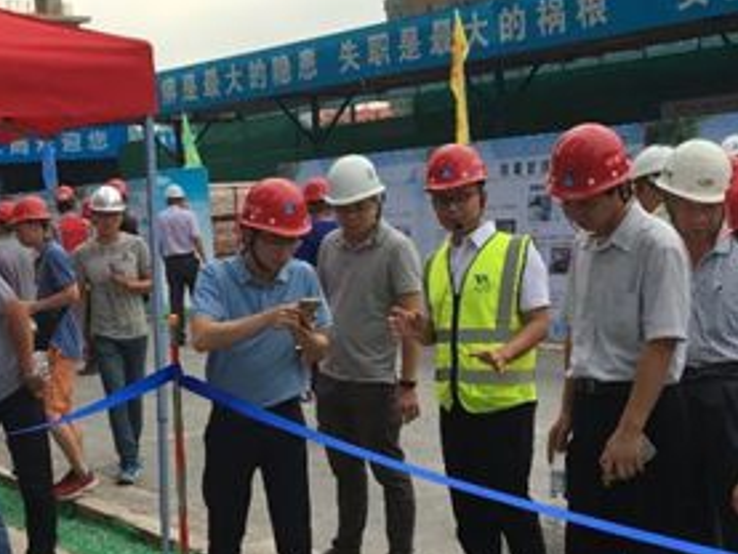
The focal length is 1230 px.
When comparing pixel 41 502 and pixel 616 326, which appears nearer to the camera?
pixel 616 326

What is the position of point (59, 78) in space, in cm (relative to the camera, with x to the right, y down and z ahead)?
(-125, -80, 489)

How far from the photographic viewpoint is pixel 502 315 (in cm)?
490

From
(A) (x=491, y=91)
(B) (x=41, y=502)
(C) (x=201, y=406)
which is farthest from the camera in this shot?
(A) (x=491, y=91)

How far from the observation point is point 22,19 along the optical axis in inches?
204

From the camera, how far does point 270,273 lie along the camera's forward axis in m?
4.65

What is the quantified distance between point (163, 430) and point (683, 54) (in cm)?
2278

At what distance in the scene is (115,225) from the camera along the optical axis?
8.29m

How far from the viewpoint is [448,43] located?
23.2 meters

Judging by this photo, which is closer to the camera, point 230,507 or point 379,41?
point 230,507

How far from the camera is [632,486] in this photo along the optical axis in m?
4.20

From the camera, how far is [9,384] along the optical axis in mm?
5646

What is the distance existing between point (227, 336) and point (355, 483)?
1545mm

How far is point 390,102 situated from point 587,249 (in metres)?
29.1

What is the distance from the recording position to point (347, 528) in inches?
232

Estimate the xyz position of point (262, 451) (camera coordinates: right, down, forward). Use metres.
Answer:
(-0.41, 0.67, 4.66)

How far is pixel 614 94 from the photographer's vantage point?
1071 inches

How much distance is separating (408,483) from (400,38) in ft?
63.5

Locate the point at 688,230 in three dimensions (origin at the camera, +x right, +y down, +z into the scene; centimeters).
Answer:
(116, -17, 466)

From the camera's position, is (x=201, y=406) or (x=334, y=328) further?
(x=201, y=406)

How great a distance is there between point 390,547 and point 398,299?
3.96 ft

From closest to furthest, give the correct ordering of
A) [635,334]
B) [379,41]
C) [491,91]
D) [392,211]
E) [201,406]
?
[635,334] → [201,406] → [392,211] → [379,41] → [491,91]

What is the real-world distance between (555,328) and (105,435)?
21.0 feet
